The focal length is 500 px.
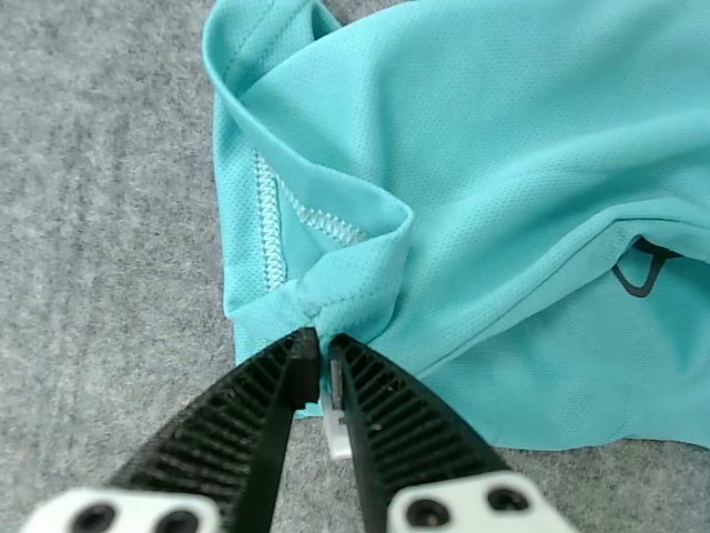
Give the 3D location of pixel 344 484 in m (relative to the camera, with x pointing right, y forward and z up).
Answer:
(0.001, 0.184, -0.081)

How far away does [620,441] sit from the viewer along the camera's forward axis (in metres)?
0.185

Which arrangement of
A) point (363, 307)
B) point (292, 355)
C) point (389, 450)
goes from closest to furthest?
point (389, 450) < point (292, 355) < point (363, 307)

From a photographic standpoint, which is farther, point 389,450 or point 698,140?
point 698,140

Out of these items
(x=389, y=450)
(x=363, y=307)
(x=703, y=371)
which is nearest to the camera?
(x=389, y=450)

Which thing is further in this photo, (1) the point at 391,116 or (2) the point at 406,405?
(1) the point at 391,116

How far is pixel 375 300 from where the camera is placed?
0.141 m

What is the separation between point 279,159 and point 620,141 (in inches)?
3.91

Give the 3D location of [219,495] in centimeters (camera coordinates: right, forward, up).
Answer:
(-1.9, 7.9, -3.6)

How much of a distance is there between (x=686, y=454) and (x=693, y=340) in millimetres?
51

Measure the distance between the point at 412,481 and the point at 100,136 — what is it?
0.149 metres

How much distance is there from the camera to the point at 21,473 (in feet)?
0.592

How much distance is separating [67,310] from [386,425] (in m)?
0.132

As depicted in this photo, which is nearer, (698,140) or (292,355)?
(292,355)

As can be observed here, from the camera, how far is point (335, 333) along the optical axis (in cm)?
14.0

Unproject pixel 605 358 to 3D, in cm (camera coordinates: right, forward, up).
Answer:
(8.7, 16.7, -3.2)

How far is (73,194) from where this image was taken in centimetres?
17.1

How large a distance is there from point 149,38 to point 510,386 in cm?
16.5

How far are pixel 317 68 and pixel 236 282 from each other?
69 millimetres

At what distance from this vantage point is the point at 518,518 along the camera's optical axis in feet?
0.231

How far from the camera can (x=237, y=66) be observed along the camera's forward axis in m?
0.153

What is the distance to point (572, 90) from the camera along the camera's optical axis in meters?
0.151

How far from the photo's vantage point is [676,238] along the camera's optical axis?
0.154m
